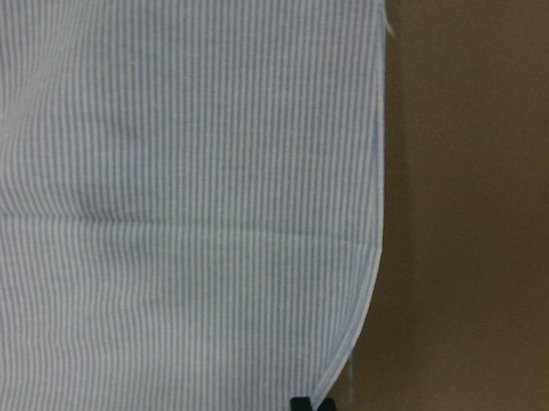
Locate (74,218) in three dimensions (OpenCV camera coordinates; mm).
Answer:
(-77, 5, 157)

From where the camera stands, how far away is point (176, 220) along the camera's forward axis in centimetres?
15.7

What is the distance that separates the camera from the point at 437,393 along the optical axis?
0.533 ft

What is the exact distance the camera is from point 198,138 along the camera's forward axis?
0.154m

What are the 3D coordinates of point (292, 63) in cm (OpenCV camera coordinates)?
(0.7, -5.2, 14.8)

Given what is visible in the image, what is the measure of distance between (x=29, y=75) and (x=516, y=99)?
182 mm

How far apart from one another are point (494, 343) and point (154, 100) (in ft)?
0.530

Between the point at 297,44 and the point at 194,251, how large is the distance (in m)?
0.087

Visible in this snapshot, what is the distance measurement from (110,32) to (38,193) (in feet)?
0.213

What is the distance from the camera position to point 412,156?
15.2cm

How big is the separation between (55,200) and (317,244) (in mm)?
100

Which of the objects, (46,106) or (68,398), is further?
(68,398)

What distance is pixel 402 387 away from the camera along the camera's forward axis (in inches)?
6.41

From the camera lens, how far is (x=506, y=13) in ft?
0.474

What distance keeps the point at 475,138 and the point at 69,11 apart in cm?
15.8

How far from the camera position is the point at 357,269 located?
0.514ft

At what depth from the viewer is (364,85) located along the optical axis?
0.486 ft

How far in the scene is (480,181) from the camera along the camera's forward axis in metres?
0.152

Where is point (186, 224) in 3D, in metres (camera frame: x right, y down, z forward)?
(-0.034, 0.007, 0.157)
